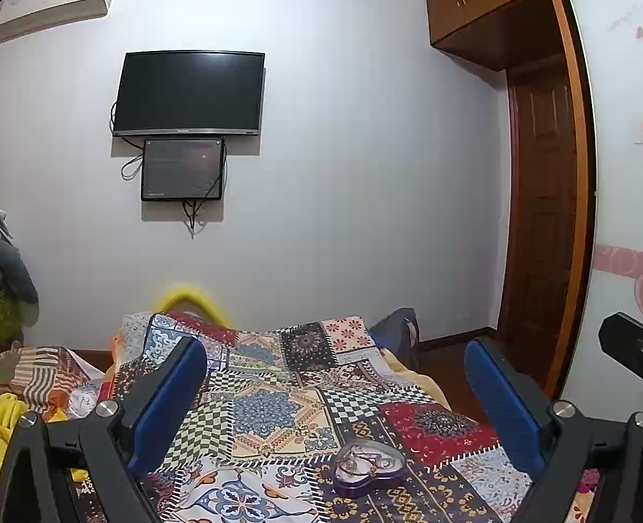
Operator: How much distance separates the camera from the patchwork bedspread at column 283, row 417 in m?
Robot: 0.5 metres
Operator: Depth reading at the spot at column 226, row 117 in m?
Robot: 1.4 metres
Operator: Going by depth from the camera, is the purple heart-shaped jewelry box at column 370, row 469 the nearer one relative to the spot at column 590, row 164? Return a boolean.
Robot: True
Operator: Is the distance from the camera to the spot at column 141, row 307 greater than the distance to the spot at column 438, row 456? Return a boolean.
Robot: True
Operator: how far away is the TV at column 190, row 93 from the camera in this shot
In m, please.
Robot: 1.3 metres
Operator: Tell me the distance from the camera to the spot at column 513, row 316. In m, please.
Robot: 2.0 metres
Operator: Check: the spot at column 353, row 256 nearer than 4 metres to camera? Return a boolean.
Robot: True
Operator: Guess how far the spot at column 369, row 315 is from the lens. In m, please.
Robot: 1.9 metres
